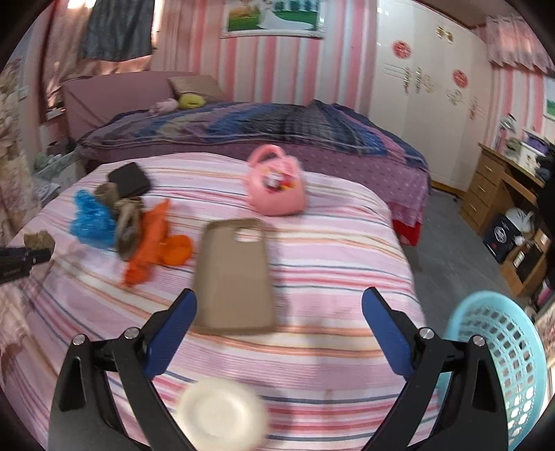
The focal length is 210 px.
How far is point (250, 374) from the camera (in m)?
0.125
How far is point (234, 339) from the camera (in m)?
0.147
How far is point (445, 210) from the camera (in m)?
1.513
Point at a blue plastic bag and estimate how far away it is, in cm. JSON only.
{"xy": [101, 221], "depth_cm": 19.2}
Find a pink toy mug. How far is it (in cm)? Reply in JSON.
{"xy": [274, 184], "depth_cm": 25.0}
